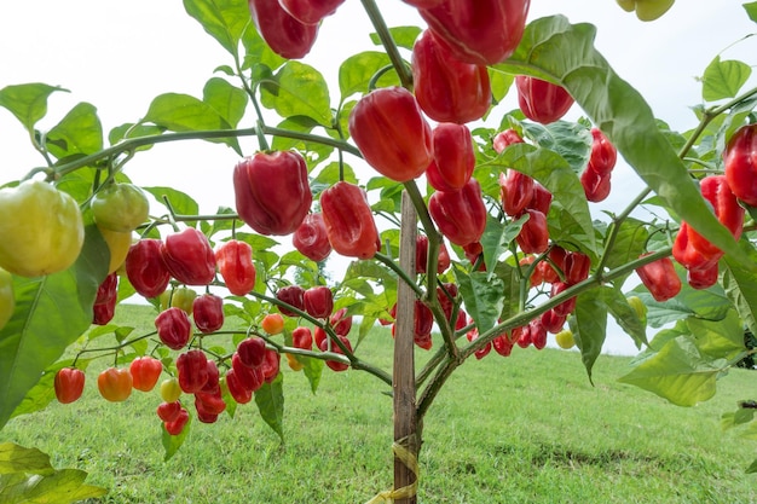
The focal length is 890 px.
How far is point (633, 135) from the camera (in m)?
0.342
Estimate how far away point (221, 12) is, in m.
0.568
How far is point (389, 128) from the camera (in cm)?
43.6
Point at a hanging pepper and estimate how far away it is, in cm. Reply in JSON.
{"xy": [392, 133], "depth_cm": 43.5}
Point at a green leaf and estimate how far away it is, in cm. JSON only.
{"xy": [616, 117], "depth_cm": 35.0}
